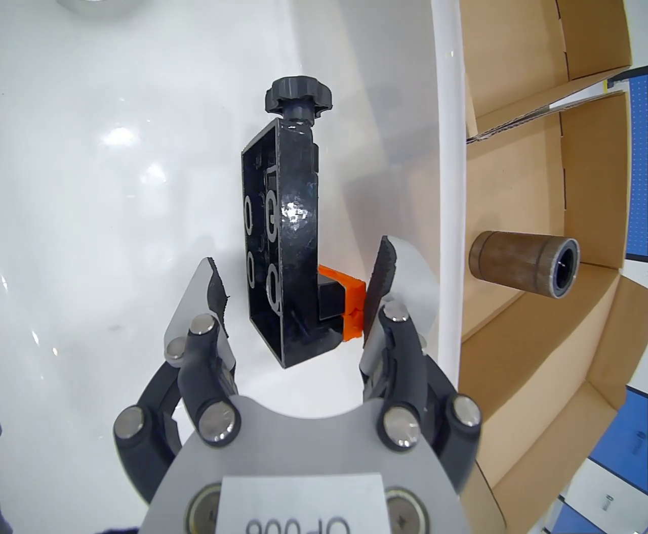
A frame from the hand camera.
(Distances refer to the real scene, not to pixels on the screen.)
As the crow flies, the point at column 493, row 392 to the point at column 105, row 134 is thirteen inches.
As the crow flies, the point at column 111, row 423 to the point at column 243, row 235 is six inches.
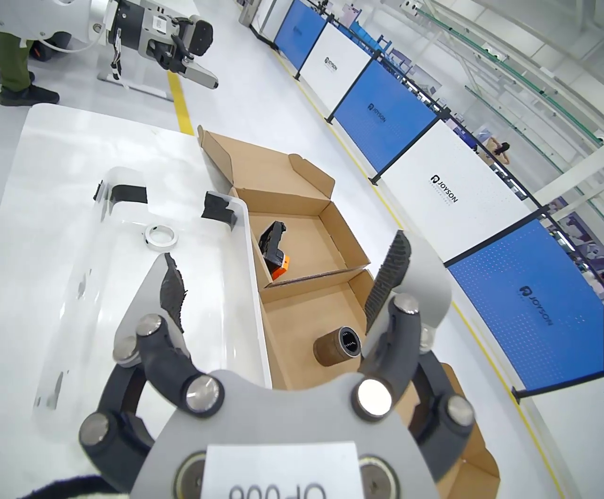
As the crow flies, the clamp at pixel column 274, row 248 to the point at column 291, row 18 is two hundred fourteen inches.
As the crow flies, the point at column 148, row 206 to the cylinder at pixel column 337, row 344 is sixteen inches.
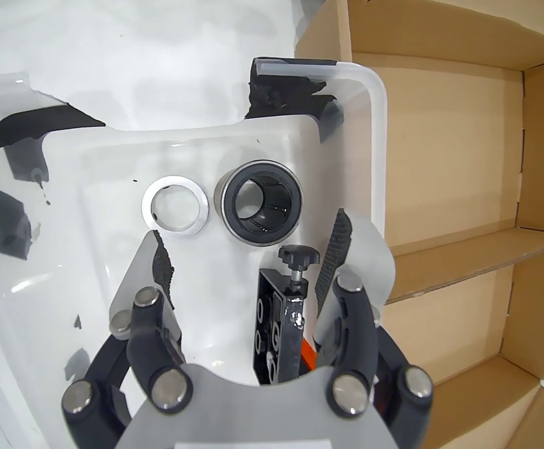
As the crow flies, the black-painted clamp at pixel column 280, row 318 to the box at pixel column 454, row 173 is ten inches.
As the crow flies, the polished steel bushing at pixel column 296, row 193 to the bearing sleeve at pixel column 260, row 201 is three inches.
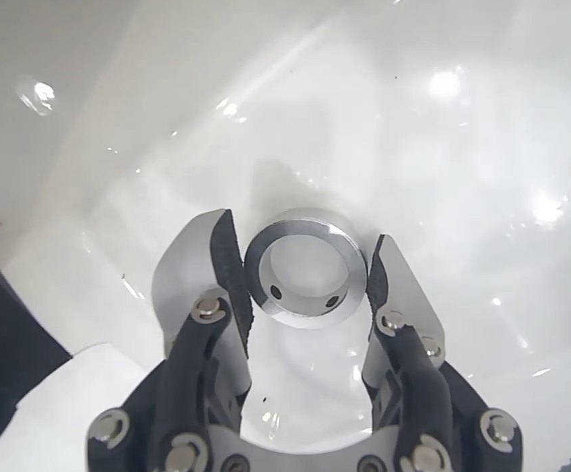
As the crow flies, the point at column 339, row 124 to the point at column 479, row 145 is two inches.
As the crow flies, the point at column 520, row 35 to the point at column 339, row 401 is seven inches.
